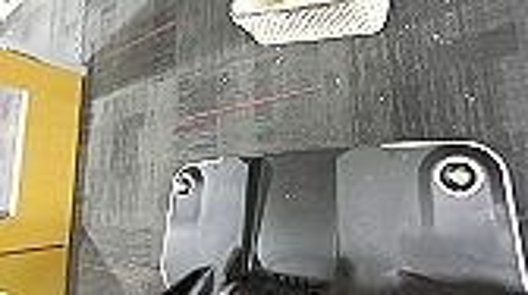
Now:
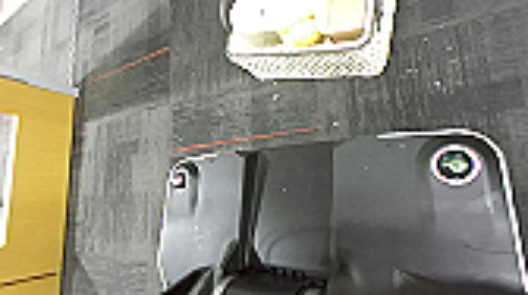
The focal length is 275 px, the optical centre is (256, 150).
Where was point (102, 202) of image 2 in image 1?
[108, 175]
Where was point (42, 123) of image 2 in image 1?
[51, 100]
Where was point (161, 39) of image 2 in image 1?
[167, 14]
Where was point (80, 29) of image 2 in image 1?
[88, 11]
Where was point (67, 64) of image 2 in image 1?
[76, 45]
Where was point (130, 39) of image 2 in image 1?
[136, 16]
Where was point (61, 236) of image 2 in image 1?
[69, 211]
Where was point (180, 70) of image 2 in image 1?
[186, 42]
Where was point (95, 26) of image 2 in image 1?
[102, 7]
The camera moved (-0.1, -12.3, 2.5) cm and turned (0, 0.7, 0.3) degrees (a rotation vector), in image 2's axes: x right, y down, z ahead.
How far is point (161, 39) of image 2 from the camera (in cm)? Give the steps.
Match in image 1: (167, 14)
Lens distortion: small
Without the rotation = (167, 14) rotated by (0, -0.7, -0.3) degrees = (163, 14)
Disparity in y = 14 - 39 = -25 px
Pixels from centre = 14 - 150 = -136 px
Depth = (focal length × move down - pixels from centre × move ahead) / disparity = (275 × (-12.3) - (-136) × 2.5) / (-25) = (-3382.5 - (-340)) / (-25) = -3042.5 / (-25) = 121.7 cm
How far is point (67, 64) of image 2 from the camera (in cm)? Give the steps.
Match in image 1: (76, 45)
Lens distortion: small
Without the rotation = (76, 45) rotated by (0, -0.7, -0.3) degrees = (71, 45)
Disparity in y = 45 - 64 = -19 px
Pixels from centre = 45 - 150 = -105 px
Depth = (focal length × move down - pixels from centre × move ahead) / disparity = (275 × (-12.3) - (-105) × 2.5) / (-19) = (-3382.5 - (-262.5)) / (-19) = -3120 / (-19) = 164.2 cm
